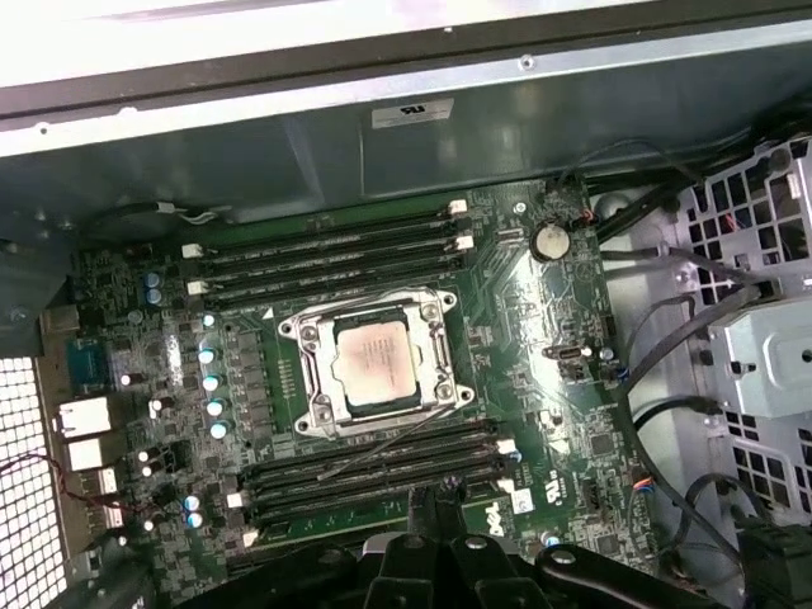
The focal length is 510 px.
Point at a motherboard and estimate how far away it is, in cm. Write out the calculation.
Location: (317, 367)
Edge pixels: (67, 442), (622, 369)
Span in the image = √((622 − 67)² + (442 − 369)²) = 560 px
True span ≈ 29.9 cm
Depth = focal length × true span ÷ span in the image = 510 × 29.9 ÷ 560 = 27.2 cm
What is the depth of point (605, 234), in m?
0.315
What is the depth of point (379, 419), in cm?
28.6
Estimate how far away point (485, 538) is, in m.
0.111
